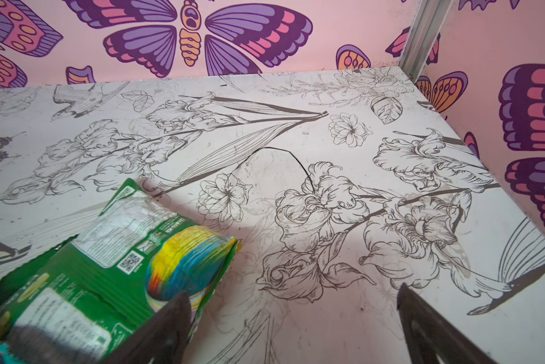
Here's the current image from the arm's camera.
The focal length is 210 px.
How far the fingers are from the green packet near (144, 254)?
0.11 meters
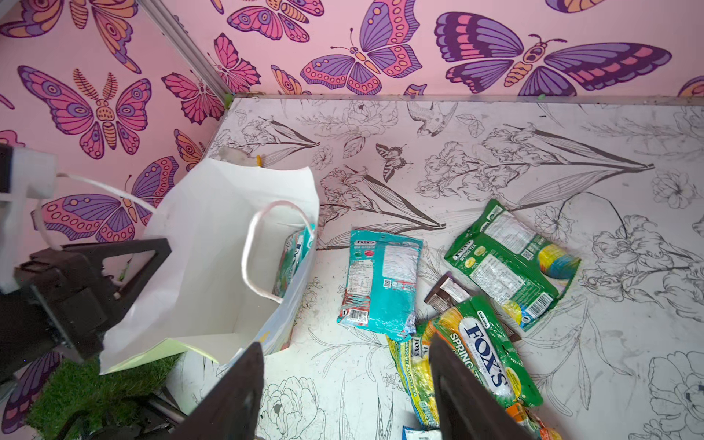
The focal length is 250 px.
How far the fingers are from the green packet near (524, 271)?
0.38 meters
